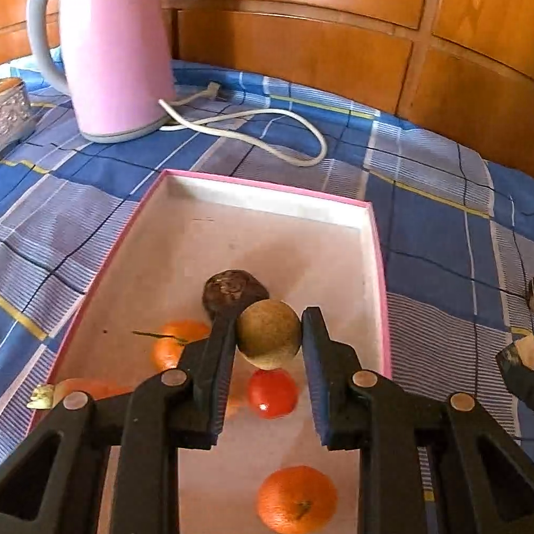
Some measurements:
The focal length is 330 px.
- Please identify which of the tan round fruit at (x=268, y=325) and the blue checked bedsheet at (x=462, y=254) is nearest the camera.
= tan round fruit
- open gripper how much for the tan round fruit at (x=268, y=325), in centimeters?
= 2.5
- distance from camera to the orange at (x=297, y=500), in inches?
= 4.3
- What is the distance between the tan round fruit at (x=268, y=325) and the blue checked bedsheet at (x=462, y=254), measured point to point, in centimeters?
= 26.7
